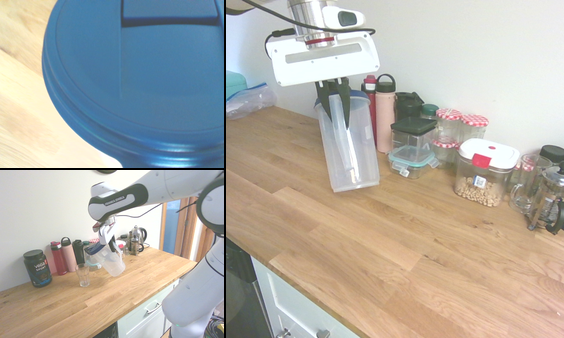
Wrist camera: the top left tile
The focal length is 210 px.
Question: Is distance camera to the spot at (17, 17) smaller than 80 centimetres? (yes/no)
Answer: yes

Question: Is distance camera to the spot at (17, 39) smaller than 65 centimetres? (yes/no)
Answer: yes

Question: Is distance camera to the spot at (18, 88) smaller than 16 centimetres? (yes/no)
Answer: no

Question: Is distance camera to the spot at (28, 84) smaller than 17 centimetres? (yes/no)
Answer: no

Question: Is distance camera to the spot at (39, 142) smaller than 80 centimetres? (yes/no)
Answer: yes

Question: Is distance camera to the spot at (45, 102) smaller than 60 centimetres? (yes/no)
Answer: yes

